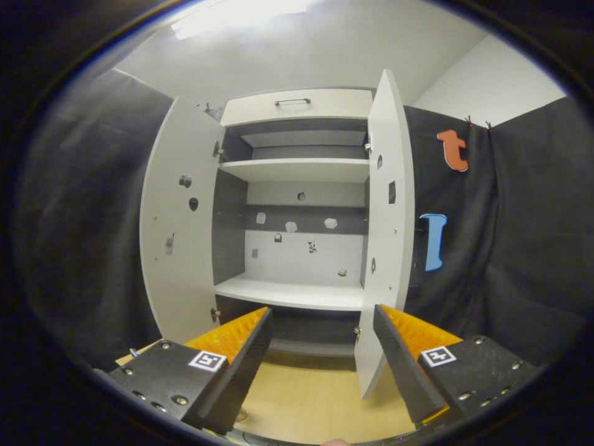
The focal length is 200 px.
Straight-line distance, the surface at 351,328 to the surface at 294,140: 90.4 cm.
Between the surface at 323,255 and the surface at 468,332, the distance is 110.3 cm.
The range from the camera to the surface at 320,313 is 83.2 cm.
